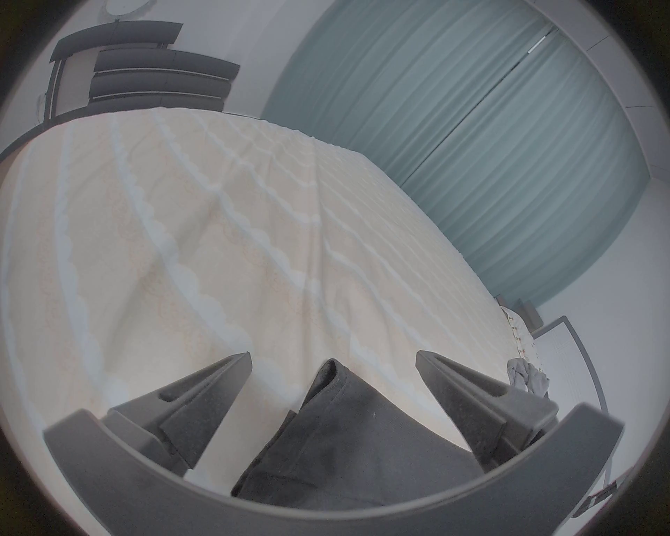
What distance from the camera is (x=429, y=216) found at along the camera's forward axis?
129.4cm

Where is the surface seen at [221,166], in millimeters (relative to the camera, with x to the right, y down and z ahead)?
(-148, -133, 195)

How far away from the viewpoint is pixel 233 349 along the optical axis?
0.325 feet

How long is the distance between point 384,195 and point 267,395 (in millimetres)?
655

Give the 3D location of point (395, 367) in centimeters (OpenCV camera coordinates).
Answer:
(6.3, 10.3, 16.8)

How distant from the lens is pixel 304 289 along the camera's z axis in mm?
164

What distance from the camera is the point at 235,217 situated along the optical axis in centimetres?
16.3

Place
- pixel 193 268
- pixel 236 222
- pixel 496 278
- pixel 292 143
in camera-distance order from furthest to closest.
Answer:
pixel 496 278
pixel 292 143
pixel 236 222
pixel 193 268

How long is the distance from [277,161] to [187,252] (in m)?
0.251

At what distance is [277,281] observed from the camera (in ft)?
0.497

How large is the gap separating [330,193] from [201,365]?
0.325m

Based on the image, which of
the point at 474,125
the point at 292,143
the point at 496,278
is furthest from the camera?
the point at 496,278

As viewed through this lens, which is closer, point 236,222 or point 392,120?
point 236,222

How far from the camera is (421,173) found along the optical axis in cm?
118.8

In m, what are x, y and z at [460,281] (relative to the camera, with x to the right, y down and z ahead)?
(0.449, 0.046, 0.562)

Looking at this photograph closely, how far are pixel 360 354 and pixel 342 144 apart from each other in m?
1.657

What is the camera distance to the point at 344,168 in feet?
1.738

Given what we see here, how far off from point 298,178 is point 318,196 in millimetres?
50

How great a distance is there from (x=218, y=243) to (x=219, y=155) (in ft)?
0.572

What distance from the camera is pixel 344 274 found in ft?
0.687

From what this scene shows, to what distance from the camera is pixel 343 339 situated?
15.4cm

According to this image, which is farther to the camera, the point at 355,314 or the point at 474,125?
the point at 474,125

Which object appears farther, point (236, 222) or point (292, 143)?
point (292, 143)
